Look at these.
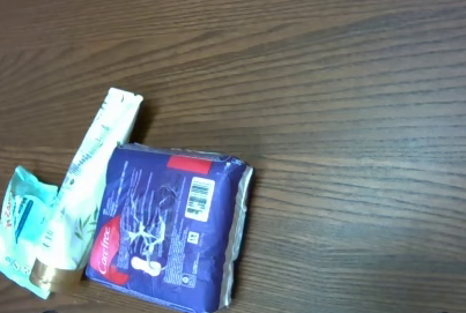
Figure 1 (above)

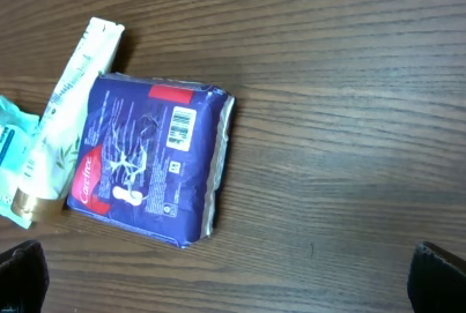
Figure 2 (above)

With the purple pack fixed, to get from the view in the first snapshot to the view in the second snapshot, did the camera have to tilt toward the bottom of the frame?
yes
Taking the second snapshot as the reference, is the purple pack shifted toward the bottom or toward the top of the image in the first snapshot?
toward the bottom
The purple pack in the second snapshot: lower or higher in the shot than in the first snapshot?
higher
